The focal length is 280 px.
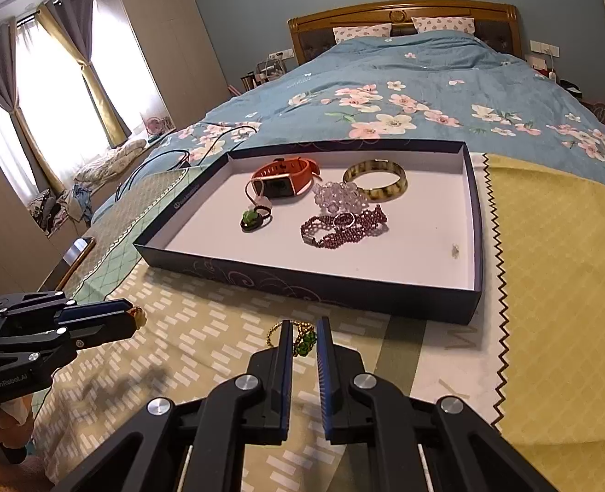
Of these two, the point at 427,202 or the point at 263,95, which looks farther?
the point at 263,95

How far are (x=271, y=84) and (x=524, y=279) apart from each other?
5.066ft

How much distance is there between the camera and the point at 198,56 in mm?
2219

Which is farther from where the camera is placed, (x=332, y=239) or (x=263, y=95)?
(x=263, y=95)

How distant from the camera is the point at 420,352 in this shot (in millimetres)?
140

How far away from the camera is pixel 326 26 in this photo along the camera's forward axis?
5.681 feet

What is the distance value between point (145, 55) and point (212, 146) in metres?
1.928

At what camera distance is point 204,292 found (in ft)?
0.729

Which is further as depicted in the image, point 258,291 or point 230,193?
point 230,193

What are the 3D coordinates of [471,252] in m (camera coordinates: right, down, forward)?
(0.119, 0.004, 0.175)

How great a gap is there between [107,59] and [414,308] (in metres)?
2.954

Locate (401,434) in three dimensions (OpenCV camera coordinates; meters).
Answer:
(0.025, 0.046, 0.055)

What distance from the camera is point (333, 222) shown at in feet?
0.774

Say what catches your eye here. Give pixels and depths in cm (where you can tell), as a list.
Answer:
- tray (301, 279): 17.1 cm
- garnet beads (324, 228): 23.8 cm
- green charm (306, 342)

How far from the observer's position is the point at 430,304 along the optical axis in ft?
0.463

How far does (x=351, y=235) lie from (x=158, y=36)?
9.203 ft

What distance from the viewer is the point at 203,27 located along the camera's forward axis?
2146 millimetres

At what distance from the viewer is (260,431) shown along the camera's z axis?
6.4 centimetres
